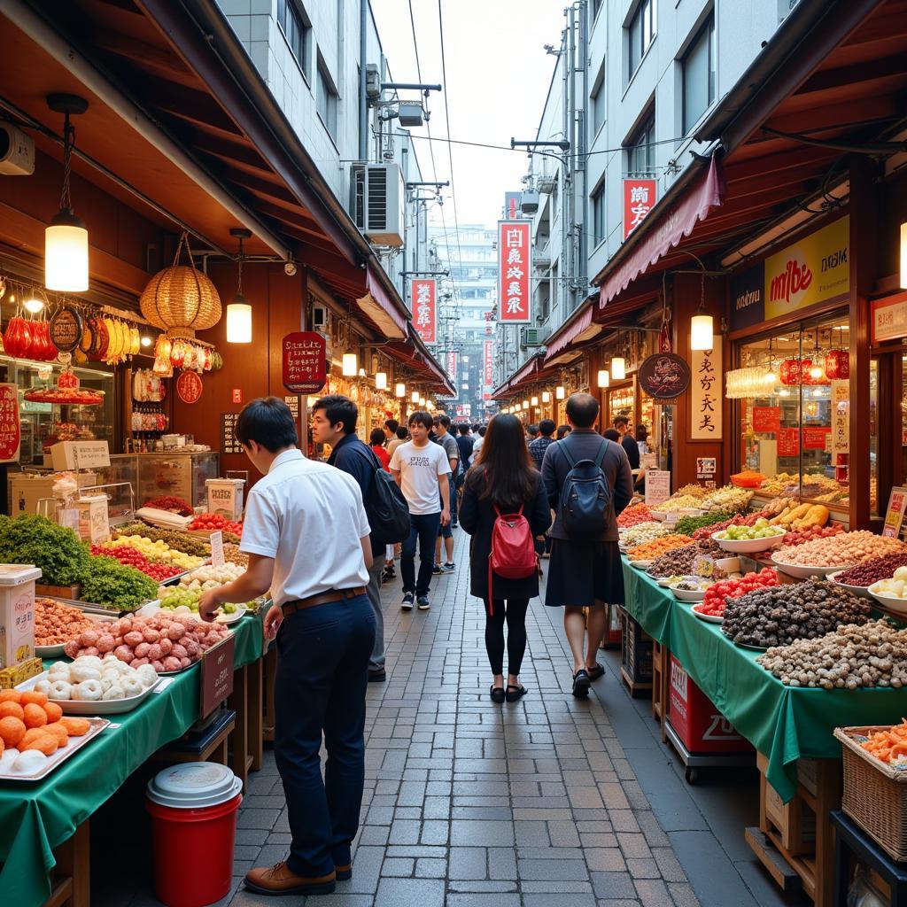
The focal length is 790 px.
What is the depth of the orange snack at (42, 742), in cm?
287.3
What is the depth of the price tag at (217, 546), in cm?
637.1
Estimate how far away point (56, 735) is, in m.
2.998
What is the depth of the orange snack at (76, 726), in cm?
310.5
